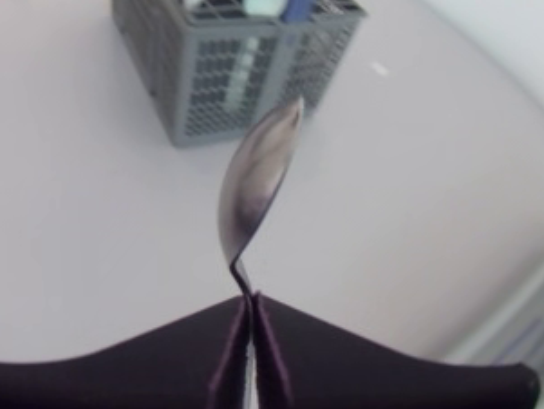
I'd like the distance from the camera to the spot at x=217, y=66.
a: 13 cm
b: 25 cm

b

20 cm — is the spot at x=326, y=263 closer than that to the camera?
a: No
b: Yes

a

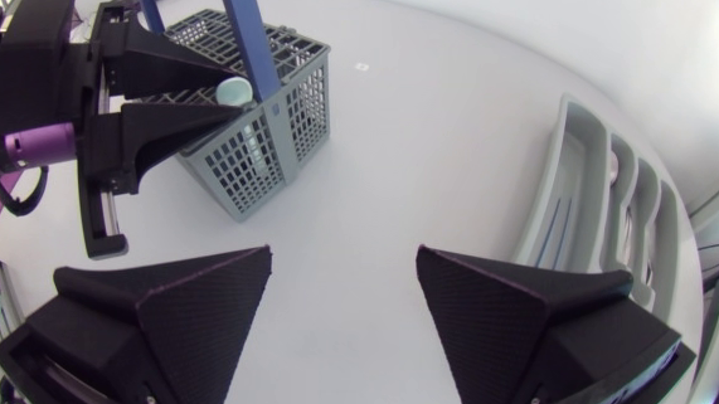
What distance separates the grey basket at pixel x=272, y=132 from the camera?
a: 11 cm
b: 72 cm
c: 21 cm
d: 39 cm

c

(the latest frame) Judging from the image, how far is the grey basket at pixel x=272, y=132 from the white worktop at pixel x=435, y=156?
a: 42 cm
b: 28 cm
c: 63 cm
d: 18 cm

d

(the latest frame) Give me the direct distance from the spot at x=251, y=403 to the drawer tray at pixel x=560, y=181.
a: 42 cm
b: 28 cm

a

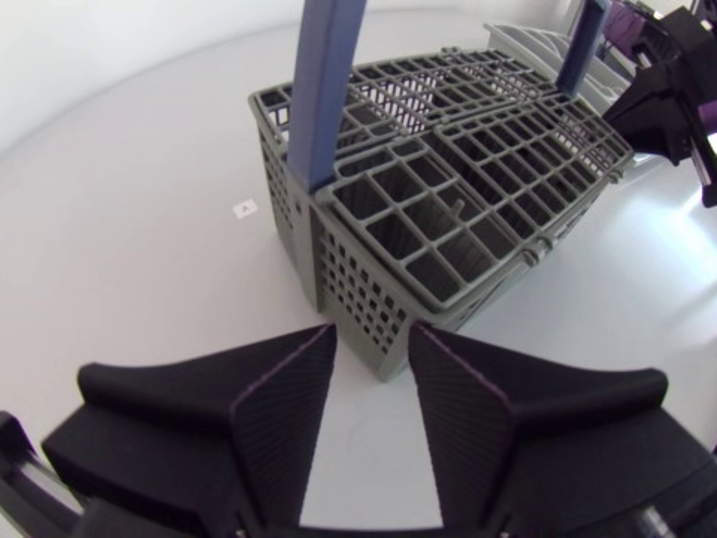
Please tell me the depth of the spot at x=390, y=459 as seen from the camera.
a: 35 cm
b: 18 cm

b

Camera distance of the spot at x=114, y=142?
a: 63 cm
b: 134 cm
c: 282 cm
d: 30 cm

d

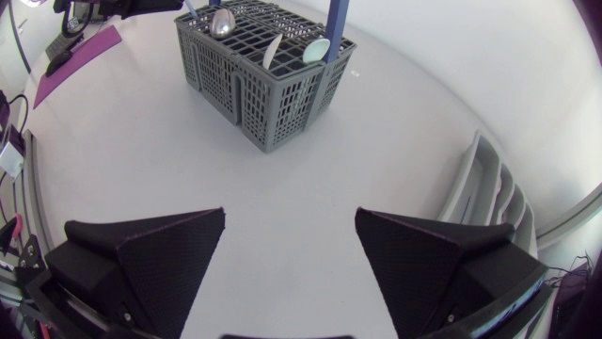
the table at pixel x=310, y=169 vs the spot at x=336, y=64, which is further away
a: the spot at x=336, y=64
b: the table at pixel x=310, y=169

b

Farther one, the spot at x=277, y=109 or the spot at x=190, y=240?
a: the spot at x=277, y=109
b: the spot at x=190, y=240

a

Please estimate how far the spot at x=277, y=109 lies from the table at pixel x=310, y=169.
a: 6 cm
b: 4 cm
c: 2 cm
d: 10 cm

d

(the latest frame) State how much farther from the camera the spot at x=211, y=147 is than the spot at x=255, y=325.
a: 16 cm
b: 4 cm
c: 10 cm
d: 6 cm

c

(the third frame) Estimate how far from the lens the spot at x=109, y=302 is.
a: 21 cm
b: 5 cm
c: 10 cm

a

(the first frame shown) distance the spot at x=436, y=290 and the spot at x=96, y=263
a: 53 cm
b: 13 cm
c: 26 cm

c

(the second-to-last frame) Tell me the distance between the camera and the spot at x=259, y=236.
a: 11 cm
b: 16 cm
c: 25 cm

c

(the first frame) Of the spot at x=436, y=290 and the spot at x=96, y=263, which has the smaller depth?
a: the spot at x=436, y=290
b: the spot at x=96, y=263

b

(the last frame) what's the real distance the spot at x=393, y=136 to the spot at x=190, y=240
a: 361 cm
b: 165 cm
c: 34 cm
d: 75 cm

c

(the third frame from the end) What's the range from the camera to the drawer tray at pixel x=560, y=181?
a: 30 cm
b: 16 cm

a

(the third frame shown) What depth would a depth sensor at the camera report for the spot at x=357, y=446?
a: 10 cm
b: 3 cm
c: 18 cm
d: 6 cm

c

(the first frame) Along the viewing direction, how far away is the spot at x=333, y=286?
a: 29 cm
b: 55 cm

a

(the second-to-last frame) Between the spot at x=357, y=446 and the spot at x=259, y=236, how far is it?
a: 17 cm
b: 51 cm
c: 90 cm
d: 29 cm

a

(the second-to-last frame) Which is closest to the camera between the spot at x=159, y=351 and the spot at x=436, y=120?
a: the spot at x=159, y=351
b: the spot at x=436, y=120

b

